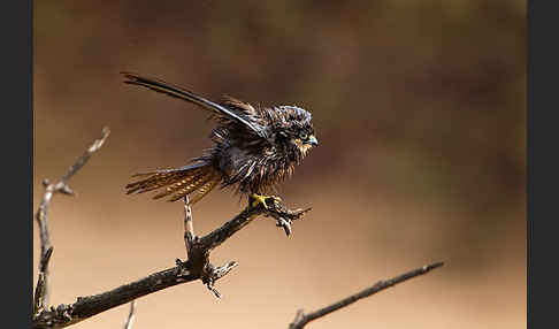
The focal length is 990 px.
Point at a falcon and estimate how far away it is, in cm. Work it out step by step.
Pixel: (232, 151)
Endpoints: (133, 176), (315, 139)
Size in the image = √((315 − 133)² + (176 − 139)²) = 186 px
Real size ≈ 25.7 cm
Distance from the camera = focal length × real size / size in the image = 990 × 25.7 / 186 = 136.8 cm
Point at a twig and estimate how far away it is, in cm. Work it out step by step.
Pixel: (45, 221)
Endpoints: (33, 313), (102, 129)
Size in the image = √((102 − 33)² + (313 − 129)²) = 197 px
Real size ≈ 26.5 cm
Distance from the camera = focal length × real size / size in the image = 990 × 26.5 / 197 = 133.2 cm
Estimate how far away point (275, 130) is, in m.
1.365
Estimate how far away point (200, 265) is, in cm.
133.1
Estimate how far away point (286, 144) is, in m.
1.372
